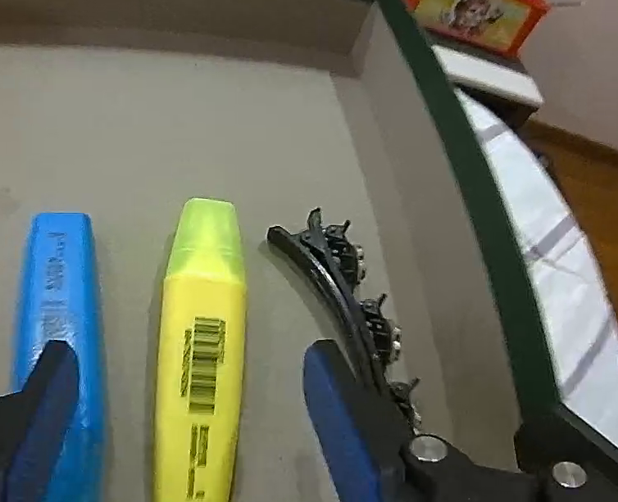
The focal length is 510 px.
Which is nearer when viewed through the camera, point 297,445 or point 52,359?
point 52,359

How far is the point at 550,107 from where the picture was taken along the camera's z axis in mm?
1516

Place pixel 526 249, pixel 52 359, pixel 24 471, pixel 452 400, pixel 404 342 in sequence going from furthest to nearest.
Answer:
pixel 526 249
pixel 404 342
pixel 452 400
pixel 52 359
pixel 24 471

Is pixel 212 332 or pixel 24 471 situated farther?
pixel 212 332

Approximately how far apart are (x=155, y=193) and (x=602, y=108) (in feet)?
5.907

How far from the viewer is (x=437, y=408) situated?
0.172 metres

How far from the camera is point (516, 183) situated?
0.887ft

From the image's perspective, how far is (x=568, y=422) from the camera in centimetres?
10.2

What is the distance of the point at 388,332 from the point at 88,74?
0.560 feet

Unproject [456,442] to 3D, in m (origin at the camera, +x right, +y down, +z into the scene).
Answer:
(0.054, 0.066, 0.163)

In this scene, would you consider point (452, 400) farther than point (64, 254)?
Yes

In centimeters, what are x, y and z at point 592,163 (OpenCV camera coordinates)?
(115.4, -31.6, 177.1)

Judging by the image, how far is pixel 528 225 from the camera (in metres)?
0.256

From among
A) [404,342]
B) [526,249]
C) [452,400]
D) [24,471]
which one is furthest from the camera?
[526,249]

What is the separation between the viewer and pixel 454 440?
16.4 centimetres

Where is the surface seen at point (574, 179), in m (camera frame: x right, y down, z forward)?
(0.985, -0.235, 1.654)

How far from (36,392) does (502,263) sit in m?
0.138

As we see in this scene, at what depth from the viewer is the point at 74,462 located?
11.8 centimetres

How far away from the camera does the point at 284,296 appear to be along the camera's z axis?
0.186 metres

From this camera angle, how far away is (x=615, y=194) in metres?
1.747

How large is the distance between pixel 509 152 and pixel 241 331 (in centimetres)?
20.8

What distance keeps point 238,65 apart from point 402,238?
11.9 cm

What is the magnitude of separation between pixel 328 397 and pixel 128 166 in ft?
0.425
